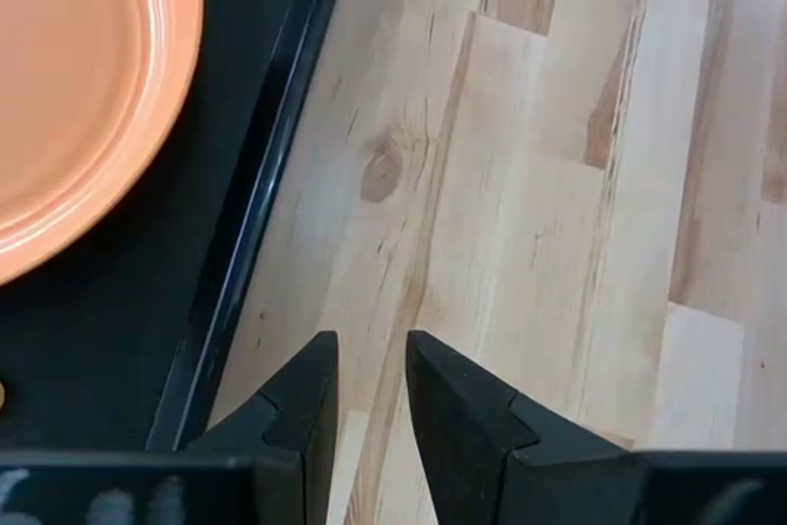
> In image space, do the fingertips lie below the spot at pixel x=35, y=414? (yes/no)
no
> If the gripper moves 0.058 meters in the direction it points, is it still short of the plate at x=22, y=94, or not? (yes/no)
yes
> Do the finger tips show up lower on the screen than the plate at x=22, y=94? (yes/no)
yes
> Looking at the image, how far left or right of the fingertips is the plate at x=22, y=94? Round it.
15 centimeters to the left
